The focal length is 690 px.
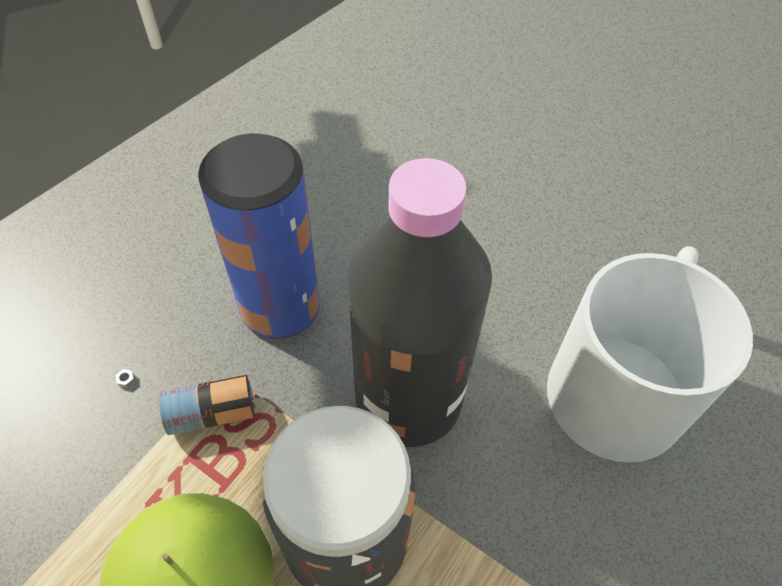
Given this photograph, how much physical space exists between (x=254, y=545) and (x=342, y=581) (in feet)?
0.145

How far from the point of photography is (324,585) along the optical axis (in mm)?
319

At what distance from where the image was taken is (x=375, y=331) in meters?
0.308

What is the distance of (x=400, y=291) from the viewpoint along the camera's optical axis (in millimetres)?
288

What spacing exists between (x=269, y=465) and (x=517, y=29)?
497 millimetres

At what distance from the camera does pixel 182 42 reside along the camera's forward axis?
5.487 ft

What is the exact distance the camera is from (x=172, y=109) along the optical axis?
5.046 feet

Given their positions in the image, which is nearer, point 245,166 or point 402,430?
point 245,166

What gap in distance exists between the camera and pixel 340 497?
28.1 cm

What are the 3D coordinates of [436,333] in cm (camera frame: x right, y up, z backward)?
(2.0, -1.7, -29.7)

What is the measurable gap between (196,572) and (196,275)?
0.227 metres

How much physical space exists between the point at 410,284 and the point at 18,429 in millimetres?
273

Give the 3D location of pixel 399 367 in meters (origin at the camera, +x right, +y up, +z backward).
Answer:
(0.004, -0.035, -0.324)

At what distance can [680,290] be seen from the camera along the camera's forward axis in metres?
0.386

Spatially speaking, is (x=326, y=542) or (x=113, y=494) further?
(x=113, y=494)

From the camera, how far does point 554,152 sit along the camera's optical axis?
54.5 cm

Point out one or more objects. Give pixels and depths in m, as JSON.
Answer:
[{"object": "battery", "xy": [206, 404], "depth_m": 0.389}, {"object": "bottle", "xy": [418, 304], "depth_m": 0.289}]

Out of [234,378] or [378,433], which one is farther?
[234,378]
